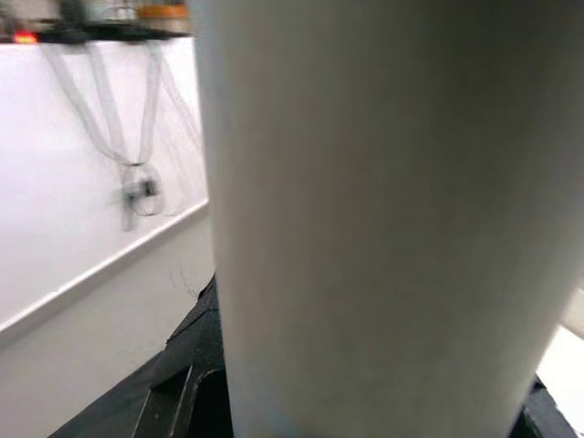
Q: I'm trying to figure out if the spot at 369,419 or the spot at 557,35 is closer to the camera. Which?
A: the spot at 557,35
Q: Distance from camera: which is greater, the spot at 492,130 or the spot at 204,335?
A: the spot at 204,335
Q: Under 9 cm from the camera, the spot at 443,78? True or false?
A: true
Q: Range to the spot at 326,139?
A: 4.1 cm
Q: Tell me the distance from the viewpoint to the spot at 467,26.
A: 3.6 cm
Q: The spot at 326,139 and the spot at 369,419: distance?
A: 4.4 cm
